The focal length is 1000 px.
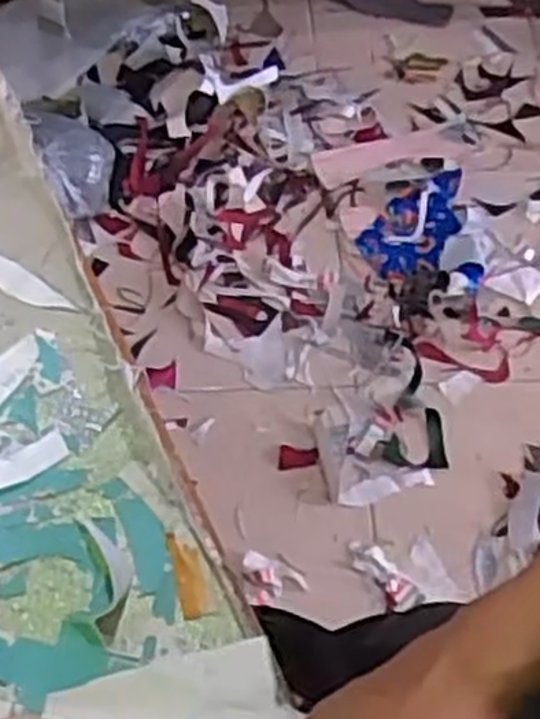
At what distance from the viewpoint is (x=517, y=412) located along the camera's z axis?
1.549 m

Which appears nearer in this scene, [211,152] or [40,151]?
[40,151]

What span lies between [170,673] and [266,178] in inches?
48.71

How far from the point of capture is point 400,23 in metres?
1.930

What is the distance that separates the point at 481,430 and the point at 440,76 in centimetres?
71.2

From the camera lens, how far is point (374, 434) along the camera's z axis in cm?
150.8

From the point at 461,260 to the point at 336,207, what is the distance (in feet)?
0.734

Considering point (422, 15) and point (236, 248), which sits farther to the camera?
point (422, 15)

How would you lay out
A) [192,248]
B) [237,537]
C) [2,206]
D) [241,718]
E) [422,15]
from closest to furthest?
1. [241,718]
2. [2,206]
3. [237,537]
4. [192,248]
5. [422,15]

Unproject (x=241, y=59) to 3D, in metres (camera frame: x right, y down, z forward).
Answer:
(-0.053, -0.555, 1.854)

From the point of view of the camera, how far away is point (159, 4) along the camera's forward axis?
1.818 m

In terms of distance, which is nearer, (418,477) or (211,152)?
(418,477)

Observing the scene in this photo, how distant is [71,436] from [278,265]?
3.308ft

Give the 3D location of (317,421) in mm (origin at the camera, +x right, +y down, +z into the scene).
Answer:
(69, 92, 1515)

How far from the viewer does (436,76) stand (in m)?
1.865

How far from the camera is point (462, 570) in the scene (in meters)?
1.414

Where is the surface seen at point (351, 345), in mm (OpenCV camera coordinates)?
(125, -21, 1580)

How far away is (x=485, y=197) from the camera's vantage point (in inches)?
68.55

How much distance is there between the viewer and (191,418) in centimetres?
148.9

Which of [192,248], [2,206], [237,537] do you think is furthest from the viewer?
[192,248]

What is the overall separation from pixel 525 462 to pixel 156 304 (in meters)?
0.602

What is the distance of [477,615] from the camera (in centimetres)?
42.3

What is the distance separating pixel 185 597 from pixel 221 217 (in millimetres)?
1124
